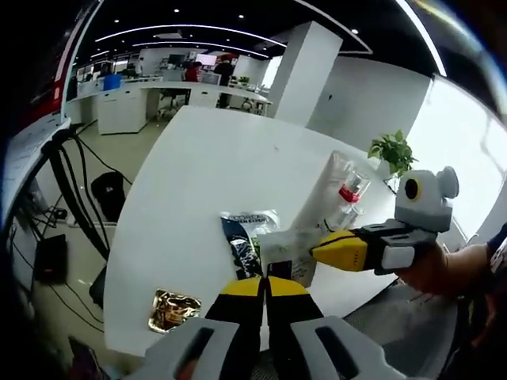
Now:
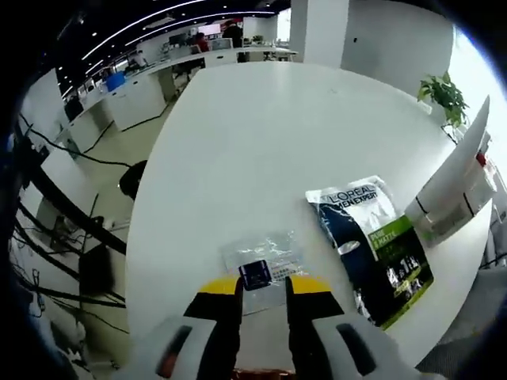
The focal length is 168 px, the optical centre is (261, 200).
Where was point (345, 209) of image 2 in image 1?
[241, 224]
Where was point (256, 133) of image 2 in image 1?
[205, 176]
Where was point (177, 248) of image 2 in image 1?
[149, 226]
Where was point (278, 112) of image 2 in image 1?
[224, 164]
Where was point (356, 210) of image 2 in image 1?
[247, 226]
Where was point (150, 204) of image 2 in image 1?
[137, 202]
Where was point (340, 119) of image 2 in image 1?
[265, 173]
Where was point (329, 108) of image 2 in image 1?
[262, 164]
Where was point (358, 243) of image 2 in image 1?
[243, 241]
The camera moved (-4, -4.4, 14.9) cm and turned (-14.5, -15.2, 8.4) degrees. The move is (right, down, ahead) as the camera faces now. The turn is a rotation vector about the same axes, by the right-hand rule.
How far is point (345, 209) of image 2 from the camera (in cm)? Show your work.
Same point in image 1: (241, 224)
Lens distortion: too large to triangulate
Estimated depth: about 15.3 cm
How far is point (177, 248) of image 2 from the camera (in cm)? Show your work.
Same point in image 1: (149, 226)
Lens distortion: too large to triangulate
Estimated depth: about 13.6 cm
